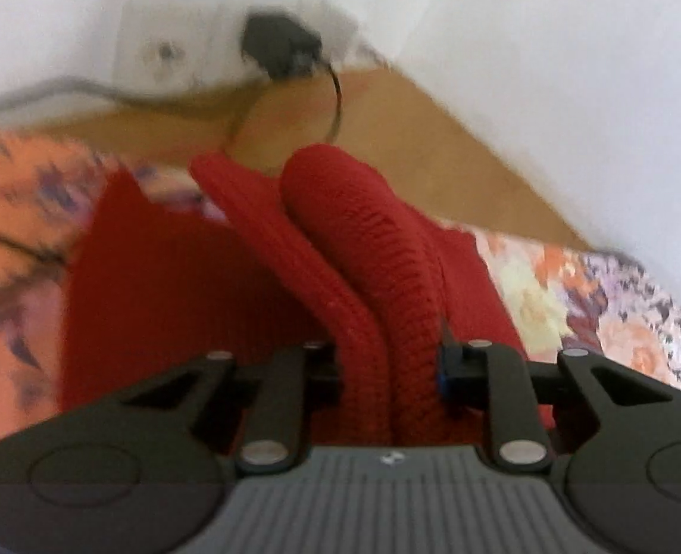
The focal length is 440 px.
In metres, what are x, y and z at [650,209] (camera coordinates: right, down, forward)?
(0.397, -0.076, 0.464)

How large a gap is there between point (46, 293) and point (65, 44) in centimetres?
18.4

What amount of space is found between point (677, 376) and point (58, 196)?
2.107 feet

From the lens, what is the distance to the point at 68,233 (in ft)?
0.802

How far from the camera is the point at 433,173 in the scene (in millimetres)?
484

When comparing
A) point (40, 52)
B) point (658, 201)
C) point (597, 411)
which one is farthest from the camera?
point (658, 201)

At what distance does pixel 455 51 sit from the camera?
0.549 metres

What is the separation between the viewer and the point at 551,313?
16.11 inches

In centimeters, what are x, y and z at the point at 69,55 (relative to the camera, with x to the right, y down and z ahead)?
(-21.5, -15.8, 26.1)

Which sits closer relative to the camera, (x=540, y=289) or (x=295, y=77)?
(x=295, y=77)

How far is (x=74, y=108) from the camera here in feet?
0.987

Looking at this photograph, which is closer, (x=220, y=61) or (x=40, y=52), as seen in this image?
(x=40, y=52)

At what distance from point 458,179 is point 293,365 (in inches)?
17.71

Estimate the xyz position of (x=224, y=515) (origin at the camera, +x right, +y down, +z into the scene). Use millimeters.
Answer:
(-16, 32, 52)

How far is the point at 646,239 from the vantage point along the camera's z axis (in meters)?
0.482

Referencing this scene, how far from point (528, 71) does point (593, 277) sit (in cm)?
28.2

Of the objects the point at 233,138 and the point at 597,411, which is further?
the point at 233,138

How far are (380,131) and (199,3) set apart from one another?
25.8 centimetres

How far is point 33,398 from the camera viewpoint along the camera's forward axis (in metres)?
0.187

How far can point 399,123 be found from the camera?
52.5cm

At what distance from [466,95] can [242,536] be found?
62.5 cm

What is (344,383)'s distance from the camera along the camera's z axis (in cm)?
10.3

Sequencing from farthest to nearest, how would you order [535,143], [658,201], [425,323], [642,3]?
[535,143]
[658,201]
[642,3]
[425,323]
